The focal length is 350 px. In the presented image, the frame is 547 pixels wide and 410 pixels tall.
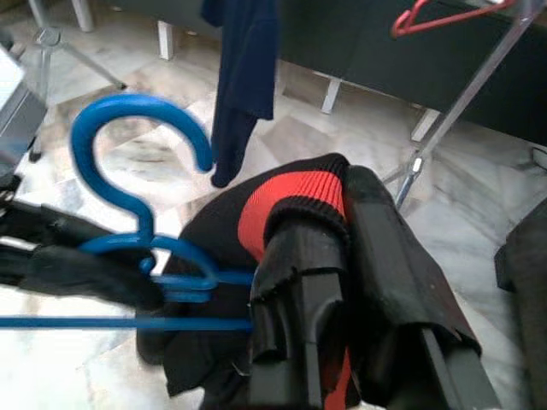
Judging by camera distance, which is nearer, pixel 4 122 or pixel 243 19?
pixel 4 122

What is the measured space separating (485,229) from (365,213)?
1.335 metres

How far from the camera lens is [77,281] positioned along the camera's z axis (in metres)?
0.181

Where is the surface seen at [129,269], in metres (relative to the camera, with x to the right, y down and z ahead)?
(-0.081, 0.039, 0.194)

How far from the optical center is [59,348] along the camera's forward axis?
0.793 meters

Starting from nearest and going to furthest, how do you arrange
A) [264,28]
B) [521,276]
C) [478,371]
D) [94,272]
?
[478,371] < [94,272] < [264,28] < [521,276]

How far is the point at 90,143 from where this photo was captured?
3.93 inches

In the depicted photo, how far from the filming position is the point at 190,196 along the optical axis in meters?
1.079

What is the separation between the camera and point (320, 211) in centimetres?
6.5

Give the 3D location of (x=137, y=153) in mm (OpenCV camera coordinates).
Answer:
(-454, -156, 1147)

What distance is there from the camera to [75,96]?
4.147 ft

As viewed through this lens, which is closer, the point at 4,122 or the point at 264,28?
the point at 4,122

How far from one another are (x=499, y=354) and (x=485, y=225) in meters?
0.441

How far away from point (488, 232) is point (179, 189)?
3.428 feet

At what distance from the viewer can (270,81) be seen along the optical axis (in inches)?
26.45

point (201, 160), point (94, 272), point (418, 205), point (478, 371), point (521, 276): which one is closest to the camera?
point (478, 371)

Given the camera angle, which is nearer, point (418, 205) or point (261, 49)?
point (261, 49)

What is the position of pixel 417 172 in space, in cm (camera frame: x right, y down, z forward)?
(35.3, -6.7, 85.0)

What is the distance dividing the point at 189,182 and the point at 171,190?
0.064 meters

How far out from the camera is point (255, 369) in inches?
2.61

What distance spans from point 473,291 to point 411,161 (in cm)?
47.9

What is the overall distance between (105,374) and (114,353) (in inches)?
1.80

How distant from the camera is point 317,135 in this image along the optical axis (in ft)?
4.396
